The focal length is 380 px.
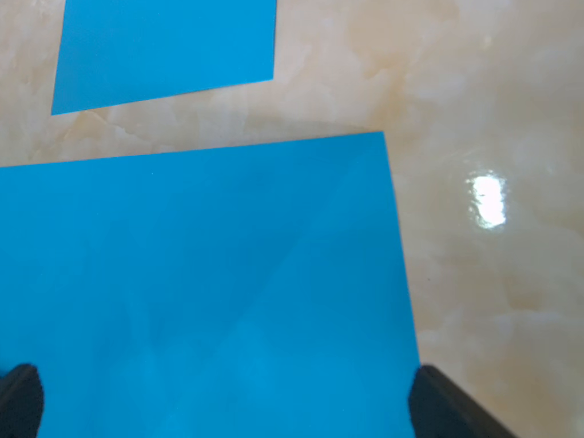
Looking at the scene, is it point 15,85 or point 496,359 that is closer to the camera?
point 496,359

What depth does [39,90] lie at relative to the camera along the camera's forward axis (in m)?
0.276

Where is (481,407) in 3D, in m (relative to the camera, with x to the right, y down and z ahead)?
(0.037, 0.035, 0.089)

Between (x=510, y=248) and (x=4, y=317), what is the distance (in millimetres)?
187

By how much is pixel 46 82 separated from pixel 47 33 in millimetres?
42

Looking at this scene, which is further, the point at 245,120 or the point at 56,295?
the point at 245,120

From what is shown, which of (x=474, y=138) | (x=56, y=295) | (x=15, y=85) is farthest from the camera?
(x=15, y=85)

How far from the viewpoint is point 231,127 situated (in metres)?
0.202

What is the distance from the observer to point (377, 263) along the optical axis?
0.531 feet

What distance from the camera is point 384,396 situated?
155mm

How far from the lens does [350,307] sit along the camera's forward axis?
0.159m

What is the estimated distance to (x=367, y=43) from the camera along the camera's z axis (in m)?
0.178

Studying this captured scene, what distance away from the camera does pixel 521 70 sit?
0.155m

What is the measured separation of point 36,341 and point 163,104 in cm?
13.9

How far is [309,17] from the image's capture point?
7.45 inches

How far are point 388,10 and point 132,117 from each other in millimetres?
159

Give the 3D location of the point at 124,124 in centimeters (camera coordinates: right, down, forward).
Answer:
(-11.0, -5.8, 23.4)

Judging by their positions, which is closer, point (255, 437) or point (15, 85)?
point (255, 437)

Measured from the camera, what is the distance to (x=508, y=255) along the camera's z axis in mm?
153

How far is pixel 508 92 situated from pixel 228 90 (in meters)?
0.127

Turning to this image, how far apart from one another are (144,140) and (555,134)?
0.652 feet

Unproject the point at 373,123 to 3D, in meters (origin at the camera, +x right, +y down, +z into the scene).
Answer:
(0.034, -0.040, 0.174)

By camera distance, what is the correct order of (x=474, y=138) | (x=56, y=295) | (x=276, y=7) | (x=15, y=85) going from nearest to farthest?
(x=56, y=295) < (x=474, y=138) < (x=276, y=7) < (x=15, y=85)
